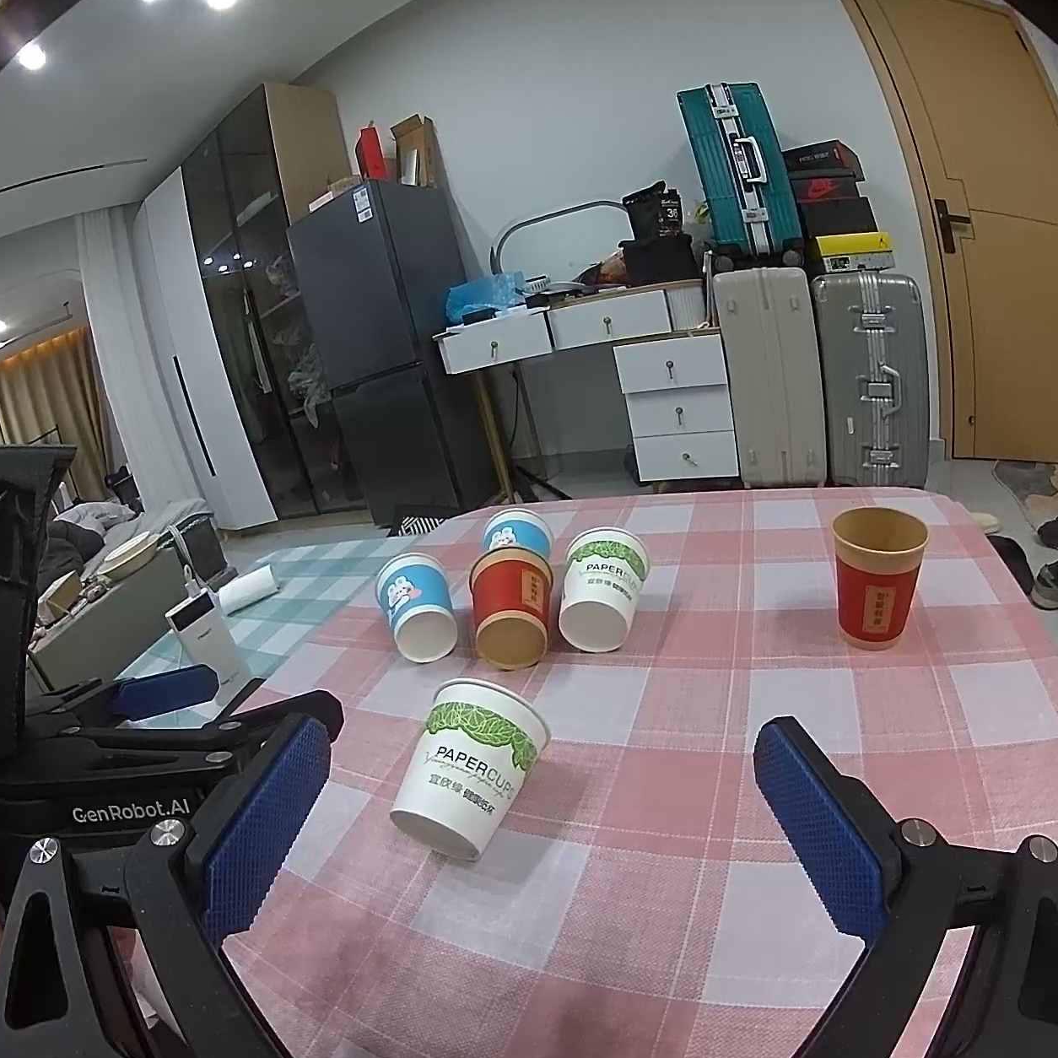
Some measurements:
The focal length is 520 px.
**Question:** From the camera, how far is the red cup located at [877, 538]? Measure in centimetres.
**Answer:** approx. 32.0 centimetres

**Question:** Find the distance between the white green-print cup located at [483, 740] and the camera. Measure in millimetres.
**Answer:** approx. 260 millimetres

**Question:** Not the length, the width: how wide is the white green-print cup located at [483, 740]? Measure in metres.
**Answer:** approx. 0.059 metres

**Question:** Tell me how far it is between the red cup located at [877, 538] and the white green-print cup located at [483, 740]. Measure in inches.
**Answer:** approx. 12.0 inches

